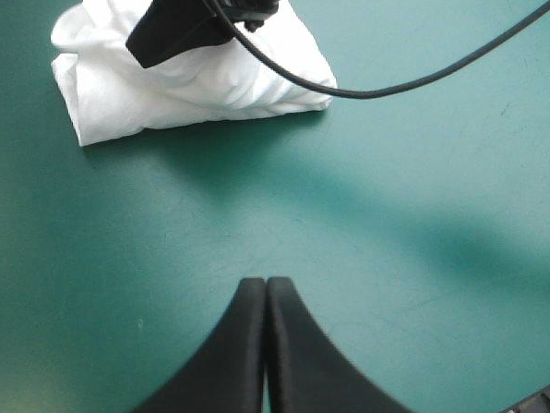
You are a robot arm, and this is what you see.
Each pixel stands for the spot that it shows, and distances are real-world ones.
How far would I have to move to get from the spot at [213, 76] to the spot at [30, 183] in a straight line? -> 177 millimetres
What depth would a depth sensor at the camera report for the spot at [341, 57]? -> 448 millimetres
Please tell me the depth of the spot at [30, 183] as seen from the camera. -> 376 millimetres
